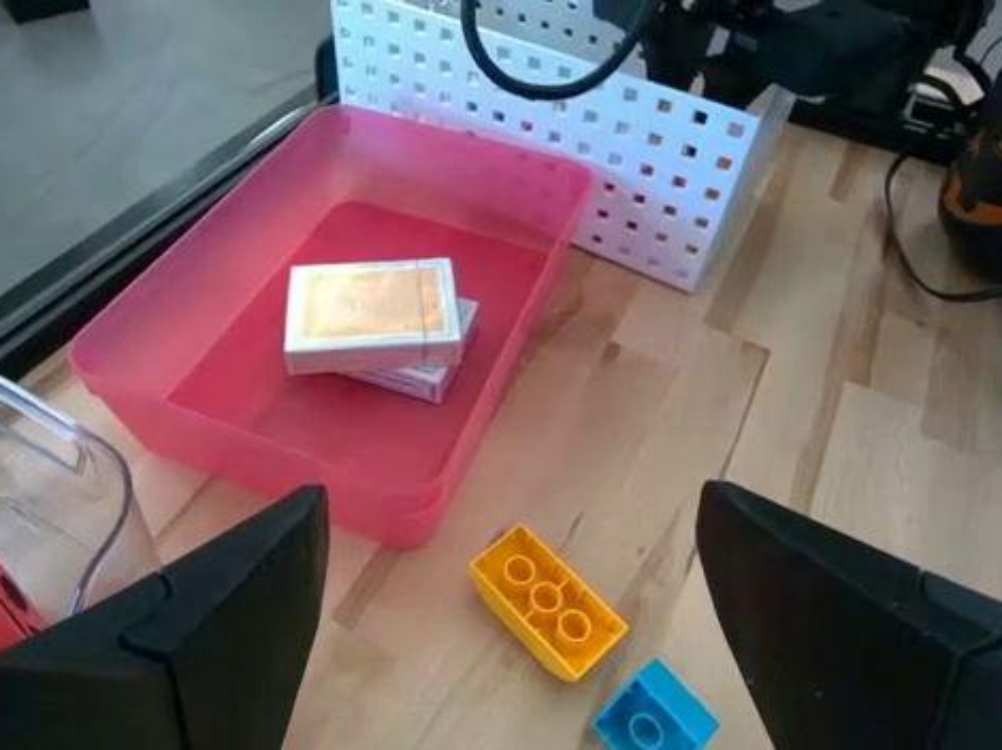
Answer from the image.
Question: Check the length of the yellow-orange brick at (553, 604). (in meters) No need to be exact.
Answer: 0.07

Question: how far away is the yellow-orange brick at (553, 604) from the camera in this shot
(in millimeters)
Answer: 294

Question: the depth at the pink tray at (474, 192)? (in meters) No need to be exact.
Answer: 0.46

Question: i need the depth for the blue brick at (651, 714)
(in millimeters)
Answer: 255

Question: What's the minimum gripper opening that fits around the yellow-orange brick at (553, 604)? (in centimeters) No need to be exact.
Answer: 4

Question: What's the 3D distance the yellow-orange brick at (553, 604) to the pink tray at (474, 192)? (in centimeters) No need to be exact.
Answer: 28

